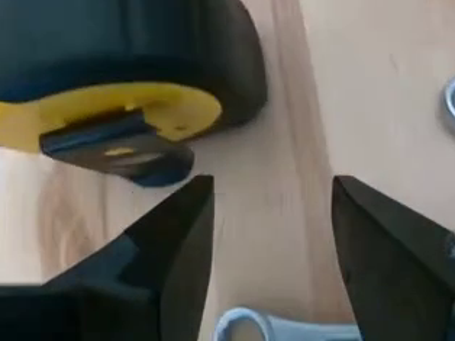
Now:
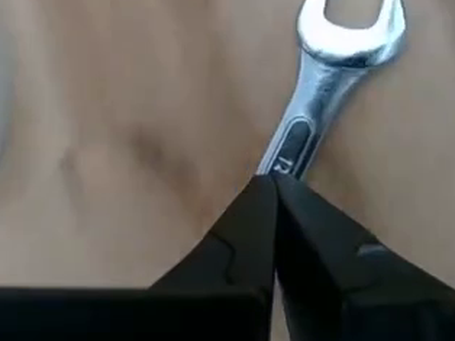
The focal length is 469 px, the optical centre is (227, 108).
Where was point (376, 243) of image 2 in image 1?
on the gripper
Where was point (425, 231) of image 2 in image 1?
out of view
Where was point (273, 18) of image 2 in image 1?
out of view
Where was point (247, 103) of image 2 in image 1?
out of view
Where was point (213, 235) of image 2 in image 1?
on the gripper
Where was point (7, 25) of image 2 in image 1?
out of view
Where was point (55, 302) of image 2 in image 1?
on the gripper
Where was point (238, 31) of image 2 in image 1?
out of view
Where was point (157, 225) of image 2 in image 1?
out of view
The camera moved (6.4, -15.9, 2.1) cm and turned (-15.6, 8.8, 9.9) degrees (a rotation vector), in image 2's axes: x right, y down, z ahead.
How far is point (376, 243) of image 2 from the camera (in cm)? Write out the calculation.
Match in image 1: it moves with the camera, so can't triangulate
Estimated depth ≈ 7.1 cm
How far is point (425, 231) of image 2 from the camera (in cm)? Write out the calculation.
Match in image 1: out of view, so can't triangulate
Estimated depth ≈ 10.7 cm
